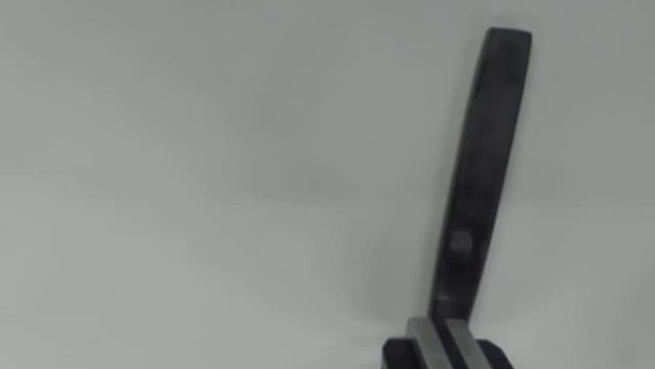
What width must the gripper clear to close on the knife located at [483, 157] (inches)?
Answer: 0.5 inches.
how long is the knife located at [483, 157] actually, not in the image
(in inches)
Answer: 2.6 inches.
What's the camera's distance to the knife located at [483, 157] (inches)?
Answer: 6.2 inches.
